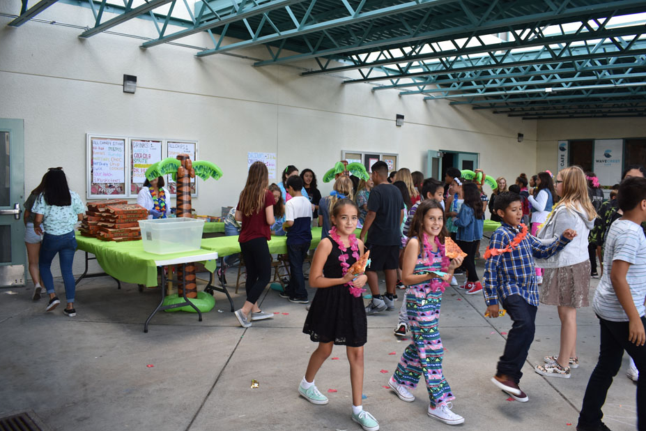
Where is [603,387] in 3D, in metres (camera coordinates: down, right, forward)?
(1.13, 1.85, 3.22)

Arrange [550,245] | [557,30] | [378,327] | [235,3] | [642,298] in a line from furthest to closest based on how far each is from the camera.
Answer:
[557,30] → [235,3] → [378,327] → [550,245] → [642,298]

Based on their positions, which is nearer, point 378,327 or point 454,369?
point 454,369

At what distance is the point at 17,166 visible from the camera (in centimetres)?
769

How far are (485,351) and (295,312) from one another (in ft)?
8.30

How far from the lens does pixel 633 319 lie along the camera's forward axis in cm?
295

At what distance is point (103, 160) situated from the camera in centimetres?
849

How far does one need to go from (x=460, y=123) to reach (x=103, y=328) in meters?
13.3

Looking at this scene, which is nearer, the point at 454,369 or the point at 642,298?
the point at 642,298

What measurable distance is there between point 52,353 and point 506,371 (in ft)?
14.0

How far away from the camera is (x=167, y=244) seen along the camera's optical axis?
19.4 ft

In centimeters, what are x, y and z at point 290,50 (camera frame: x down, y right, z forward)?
(-374, -72, 1115)

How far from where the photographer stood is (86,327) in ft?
19.1

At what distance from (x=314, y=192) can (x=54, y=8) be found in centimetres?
548

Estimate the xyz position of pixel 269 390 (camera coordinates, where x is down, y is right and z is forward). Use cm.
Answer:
(144, -44, 410)

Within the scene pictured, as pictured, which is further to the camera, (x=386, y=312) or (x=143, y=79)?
(x=143, y=79)

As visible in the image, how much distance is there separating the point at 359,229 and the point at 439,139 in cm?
776

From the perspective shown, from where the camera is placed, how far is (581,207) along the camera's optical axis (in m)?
4.25

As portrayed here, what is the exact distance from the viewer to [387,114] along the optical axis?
13.5 meters

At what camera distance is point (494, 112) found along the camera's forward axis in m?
17.5

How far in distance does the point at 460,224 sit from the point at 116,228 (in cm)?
525

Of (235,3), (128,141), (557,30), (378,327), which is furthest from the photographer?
(557,30)

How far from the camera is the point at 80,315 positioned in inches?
247
